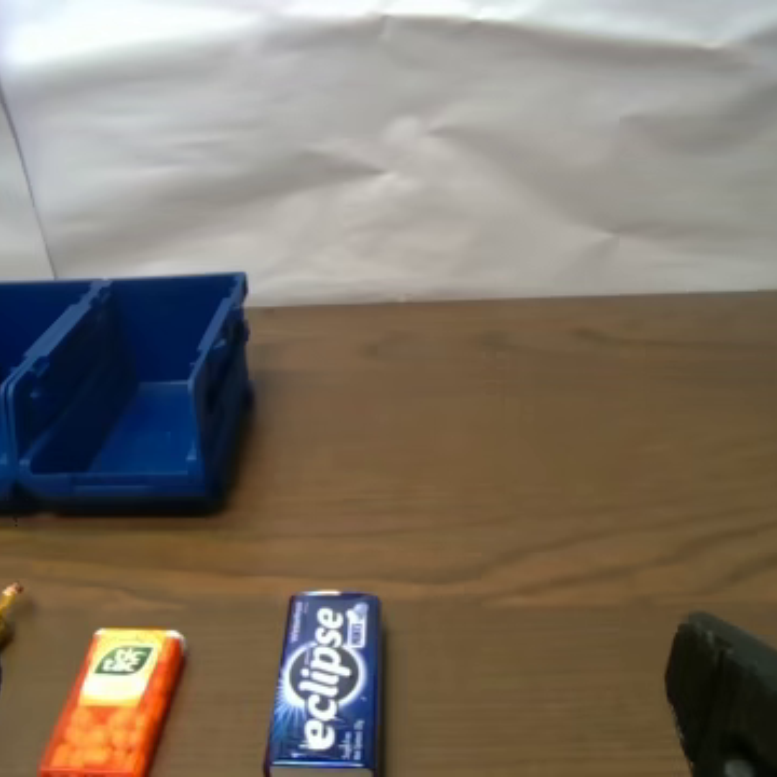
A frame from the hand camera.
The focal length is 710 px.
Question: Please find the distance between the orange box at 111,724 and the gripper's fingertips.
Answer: About 0.202 m from the orange box at 111,724.

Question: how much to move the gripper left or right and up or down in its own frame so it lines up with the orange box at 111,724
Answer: Move the gripper 0.086 m to the left and 0.156 m down.

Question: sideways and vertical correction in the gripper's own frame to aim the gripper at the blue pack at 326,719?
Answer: The sideways and vertical offset from the gripper's axis to the blue pack at 326,719 is 0.006 m to the left and 0.143 m down.

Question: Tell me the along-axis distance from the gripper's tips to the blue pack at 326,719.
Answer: About 0.090 m.

